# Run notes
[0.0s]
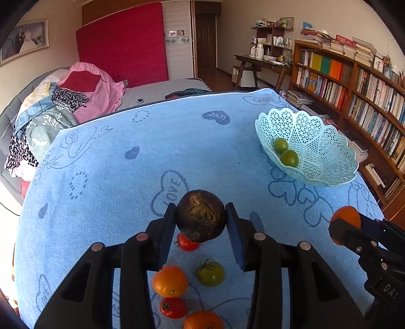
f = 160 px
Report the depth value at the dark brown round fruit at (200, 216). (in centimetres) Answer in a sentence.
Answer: The dark brown round fruit at (200, 216) sits 11 centimeters from the camera.
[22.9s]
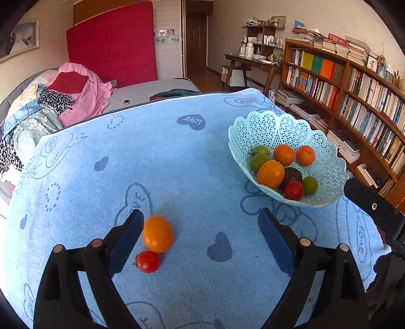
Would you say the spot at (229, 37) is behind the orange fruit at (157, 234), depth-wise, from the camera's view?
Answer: Yes.
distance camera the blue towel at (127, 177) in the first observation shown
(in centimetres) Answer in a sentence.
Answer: From where the picture was taken, the blue towel at (127, 177) in the first observation shown is about 24 centimeters away.
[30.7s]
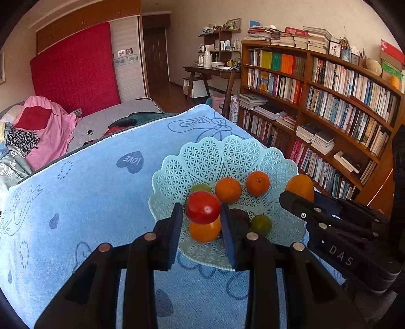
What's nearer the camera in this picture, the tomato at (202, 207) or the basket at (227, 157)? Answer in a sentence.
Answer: The tomato at (202, 207) and the basket at (227, 157) differ in depth, and the closer of them is the tomato.
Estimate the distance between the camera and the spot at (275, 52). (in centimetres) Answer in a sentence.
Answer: The depth of the spot at (275, 52) is 110 centimeters.
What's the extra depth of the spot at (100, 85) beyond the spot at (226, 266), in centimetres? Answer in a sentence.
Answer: Compared with the spot at (226, 266), the spot at (100, 85) is farther from the lens by 195 centimeters.
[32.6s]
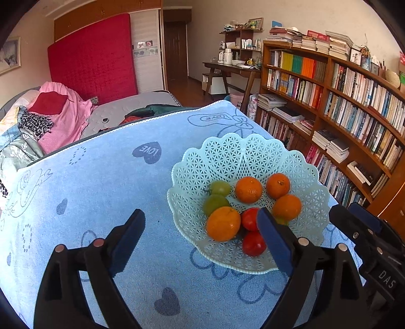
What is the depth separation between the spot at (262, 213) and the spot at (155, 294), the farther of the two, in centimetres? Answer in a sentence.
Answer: The depth of the spot at (155, 294) exceeds that of the spot at (262, 213) by 3 centimeters.
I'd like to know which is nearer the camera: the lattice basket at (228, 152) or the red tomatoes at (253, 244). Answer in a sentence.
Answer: Out of the lattice basket at (228, 152) and the red tomatoes at (253, 244), closest to the camera is the red tomatoes.
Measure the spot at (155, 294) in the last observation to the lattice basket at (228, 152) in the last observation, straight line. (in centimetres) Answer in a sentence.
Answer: The real-world distance between the spot at (155, 294) in the last observation and the lattice basket at (228, 152) in the last observation is approximately 24 centimeters.
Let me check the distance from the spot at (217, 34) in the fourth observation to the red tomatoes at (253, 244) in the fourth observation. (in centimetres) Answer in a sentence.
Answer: Measured in 3D, the distance from the spot at (217, 34) in the fourth observation to the red tomatoes at (253, 244) in the fourth observation is 355 centimeters.
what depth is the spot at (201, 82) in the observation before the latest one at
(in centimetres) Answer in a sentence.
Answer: The distance from the camera to the spot at (201, 82) in the observation before the latest one is 255 centimeters.
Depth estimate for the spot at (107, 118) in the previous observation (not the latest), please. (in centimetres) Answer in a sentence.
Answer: The depth at the spot at (107, 118) in the previous observation (not the latest) is 145 centimeters.
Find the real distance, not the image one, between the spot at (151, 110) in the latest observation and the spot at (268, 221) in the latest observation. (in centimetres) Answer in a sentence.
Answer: The segment joining the spot at (151, 110) in the latest observation and the spot at (268, 221) in the latest observation has a length of 85 centimeters.
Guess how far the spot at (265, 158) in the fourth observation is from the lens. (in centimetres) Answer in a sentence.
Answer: As far as I can tell, the spot at (265, 158) in the fourth observation is 25 centimeters from the camera.
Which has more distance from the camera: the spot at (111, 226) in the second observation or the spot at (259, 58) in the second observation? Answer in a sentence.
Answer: Between the spot at (259, 58) in the second observation and the spot at (111, 226) in the second observation, the more distant from the lens is the spot at (259, 58) in the second observation.
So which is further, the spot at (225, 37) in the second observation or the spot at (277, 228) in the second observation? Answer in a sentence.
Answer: Between the spot at (225, 37) in the second observation and the spot at (277, 228) in the second observation, the object deeper in the scene is the spot at (225, 37) in the second observation.
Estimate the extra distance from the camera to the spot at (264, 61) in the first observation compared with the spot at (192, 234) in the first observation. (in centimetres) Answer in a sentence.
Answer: Seen from the camera, the spot at (264, 61) in the first observation lies further off than the spot at (192, 234) in the first observation by about 137 centimeters.
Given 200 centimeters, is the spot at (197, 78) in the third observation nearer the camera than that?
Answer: No.
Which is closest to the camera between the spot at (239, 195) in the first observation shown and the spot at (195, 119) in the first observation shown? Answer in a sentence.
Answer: Looking at the spot at (239, 195) in the first observation shown and the spot at (195, 119) in the first observation shown, the camera sits closer to the spot at (239, 195) in the first observation shown.
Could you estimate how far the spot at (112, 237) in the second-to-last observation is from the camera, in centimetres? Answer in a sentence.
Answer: The depth at the spot at (112, 237) in the second-to-last observation is 19 centimeters.
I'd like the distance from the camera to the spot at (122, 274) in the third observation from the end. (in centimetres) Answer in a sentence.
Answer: From the lens, the spot at (122, 274) in the third observation from the end is about 14 centimeters away.
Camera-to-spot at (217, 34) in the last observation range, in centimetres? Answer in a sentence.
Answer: Looking through the camera, the spot at (217, 34) in the last observation is about 231 centimeters away.
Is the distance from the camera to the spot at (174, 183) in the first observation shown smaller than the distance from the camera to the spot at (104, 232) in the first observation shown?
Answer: No.
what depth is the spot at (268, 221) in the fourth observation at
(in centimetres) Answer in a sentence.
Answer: The z-distance from the camera to the spot at (268, 221) in the fourth observation is 9 centimeters.
